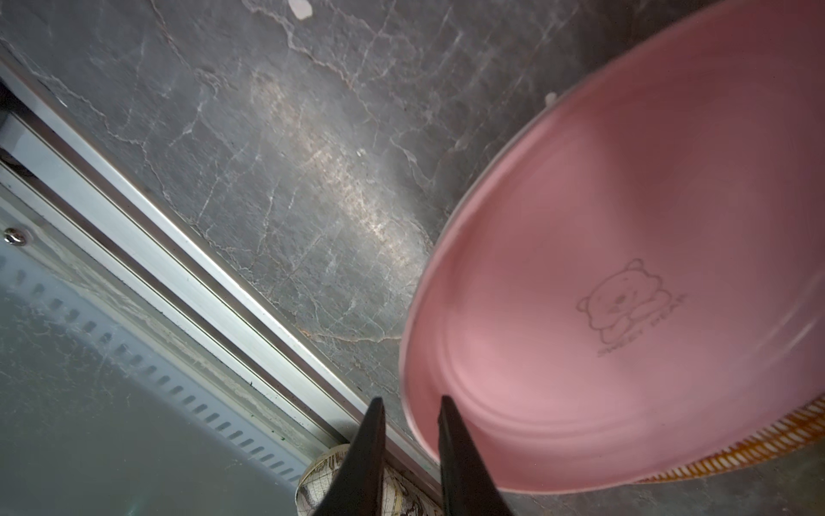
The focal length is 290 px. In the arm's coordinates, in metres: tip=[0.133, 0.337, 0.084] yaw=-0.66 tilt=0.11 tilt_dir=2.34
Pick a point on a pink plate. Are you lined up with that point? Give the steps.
Pink plate: at (671, 296)
Where the gripper would land: (418, 286)
Error right in the picture: about 0.107 m
Error up in the picture: about 0.017 m (measured in the arm's xy plane; from this camera angle, the point appears below the landing spot)
Picture right, in the arm's axes = (cos(yaw), sin(yaw)) = (cos(-0.66), sin(-0.66)) = (0.790, -0.613)
Picture up, in the arm's axes = (-sin(yaw), cos(yaw)) = (0.613, 0.790)
Move = error right * picture right + error up * picture up = 0.107 * (0.790, -0.613) + 0.017 * (0.613, 0.790) = (0.095, -0.052) m
Goal = tip + move = (0.133, 0.337) + (0.095, -0.052) = (0.228, 0.285) m
Length of the move = sqrt(0.095^2 + (-0.052)^2) = 0.108 m
Lined up (within 0.02 m)? 0.108 >= 0.02, so no
